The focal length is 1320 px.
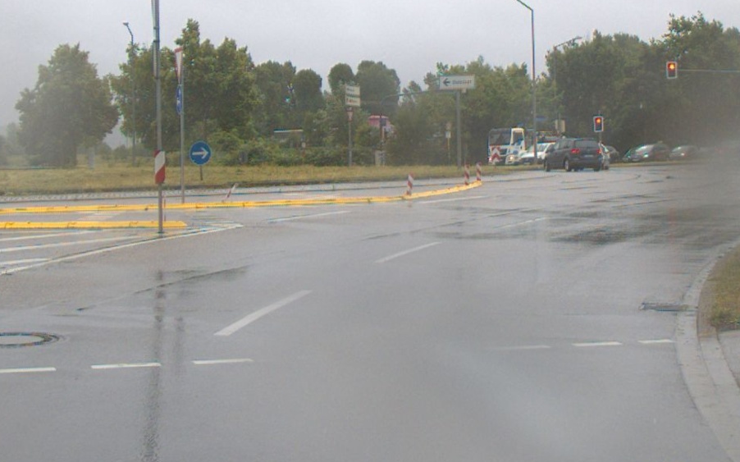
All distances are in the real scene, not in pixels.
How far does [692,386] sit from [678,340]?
1928mm

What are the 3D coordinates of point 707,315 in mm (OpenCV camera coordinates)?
(2880, 684, 11341)

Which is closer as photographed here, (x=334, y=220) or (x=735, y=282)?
(x=735, y=282)

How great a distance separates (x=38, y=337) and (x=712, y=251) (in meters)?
9.63

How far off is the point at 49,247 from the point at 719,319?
10218 millimetres

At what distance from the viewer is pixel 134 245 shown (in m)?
18.4

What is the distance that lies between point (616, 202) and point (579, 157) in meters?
38.6

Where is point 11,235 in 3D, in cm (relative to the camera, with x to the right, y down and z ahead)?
(-547, 7, 2028)

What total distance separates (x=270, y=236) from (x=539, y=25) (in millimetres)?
26699

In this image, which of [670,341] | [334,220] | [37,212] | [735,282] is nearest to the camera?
[670,341]

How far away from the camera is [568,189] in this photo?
110 feet

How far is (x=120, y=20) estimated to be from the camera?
20464mm

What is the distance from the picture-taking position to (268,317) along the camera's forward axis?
1141 centimetres

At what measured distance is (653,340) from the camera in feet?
33.8

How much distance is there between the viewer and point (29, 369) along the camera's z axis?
343 inches

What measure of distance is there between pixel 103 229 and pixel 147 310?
1680mm

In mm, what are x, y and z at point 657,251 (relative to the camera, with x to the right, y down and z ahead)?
(3750, 247, 17263)

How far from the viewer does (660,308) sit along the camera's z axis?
12.3 m

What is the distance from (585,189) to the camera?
33191 millimetres

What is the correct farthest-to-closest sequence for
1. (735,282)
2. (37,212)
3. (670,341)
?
1. (37,212)
2. (735,282)
3. (670,341)

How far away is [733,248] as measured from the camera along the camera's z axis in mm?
16882
